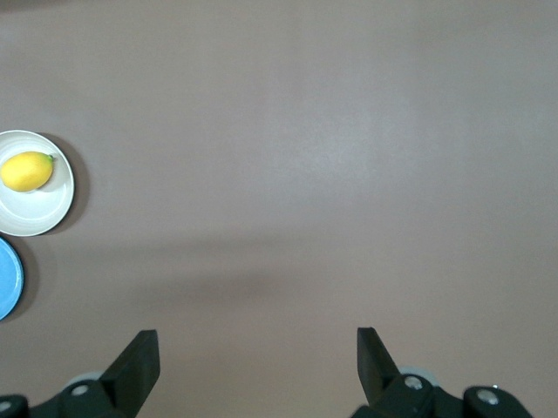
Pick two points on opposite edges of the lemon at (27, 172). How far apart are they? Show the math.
True size: about 7.0 cm
Edges: (27, 151), (27, 191)
Apparent size = 191 - 151 = 40 px
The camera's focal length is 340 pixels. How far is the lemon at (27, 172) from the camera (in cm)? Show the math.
Distance from the camera = focal length * true size / apparent size = 340 * 7.0 / 40 = 59.5 cm
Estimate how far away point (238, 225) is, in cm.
64.6
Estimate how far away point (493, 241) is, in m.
0.636
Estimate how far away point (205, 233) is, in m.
0.648
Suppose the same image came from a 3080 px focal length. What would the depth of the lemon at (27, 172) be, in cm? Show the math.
Distance from the camera = focal length * true size / apparent size = 3080 * 7.0 / 40 = 539.0 cm
